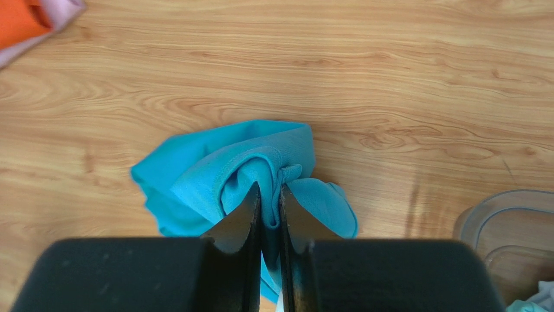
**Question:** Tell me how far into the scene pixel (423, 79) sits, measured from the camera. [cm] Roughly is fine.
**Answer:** Approx. 29cm

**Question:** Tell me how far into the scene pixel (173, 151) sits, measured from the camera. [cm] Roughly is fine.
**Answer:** Approx. 32cm

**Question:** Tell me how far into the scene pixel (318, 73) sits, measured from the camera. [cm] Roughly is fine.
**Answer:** Approx. 32cm

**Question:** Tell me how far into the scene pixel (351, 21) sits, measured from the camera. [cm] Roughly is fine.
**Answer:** Approx. 31cm

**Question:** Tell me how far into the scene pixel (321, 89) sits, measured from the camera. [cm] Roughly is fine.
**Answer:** Approx. 32cm

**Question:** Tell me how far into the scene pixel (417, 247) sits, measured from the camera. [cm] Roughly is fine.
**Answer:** Approx. 3cm

